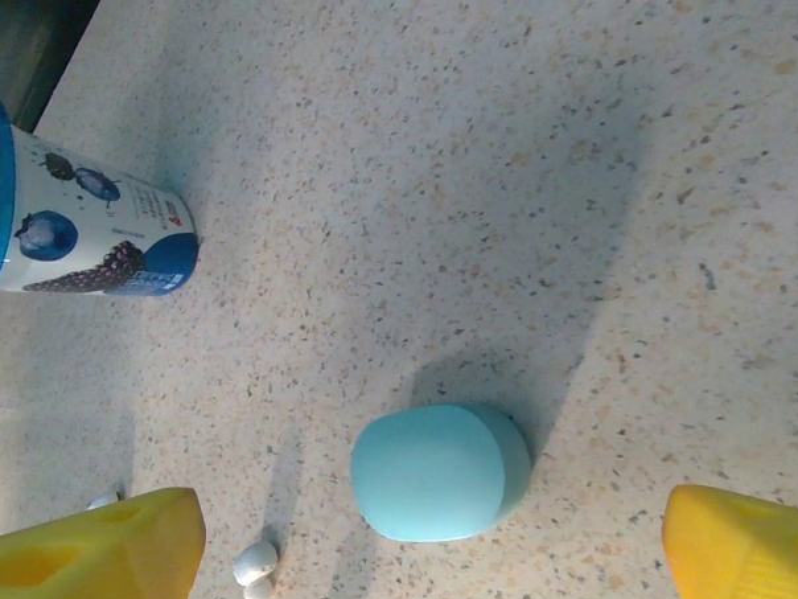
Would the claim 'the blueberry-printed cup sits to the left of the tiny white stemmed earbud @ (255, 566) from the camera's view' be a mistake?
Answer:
No.
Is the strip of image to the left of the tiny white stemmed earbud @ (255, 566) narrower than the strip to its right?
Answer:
Yes.
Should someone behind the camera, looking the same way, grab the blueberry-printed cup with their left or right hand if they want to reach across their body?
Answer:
Right.
